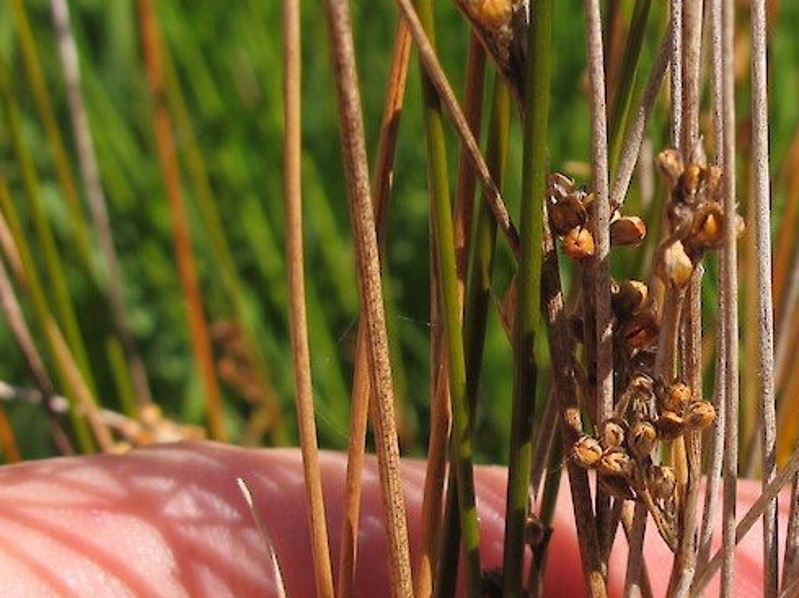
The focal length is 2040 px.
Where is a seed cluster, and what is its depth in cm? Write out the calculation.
Location: (641, 326)
Edges: (633, 499), (661, 153)
Size in pixels = sqrt((661 - 633)**2 + (499 - 153)**2) = 347 px
Physical size ~ 2.5 cm
Distance from the camera = focal length * physical size / size in pixels = 2040 * 2.5 / 347 = 14.7 cm
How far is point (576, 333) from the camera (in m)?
0.156
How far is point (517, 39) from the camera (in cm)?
14.6
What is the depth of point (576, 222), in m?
0.150
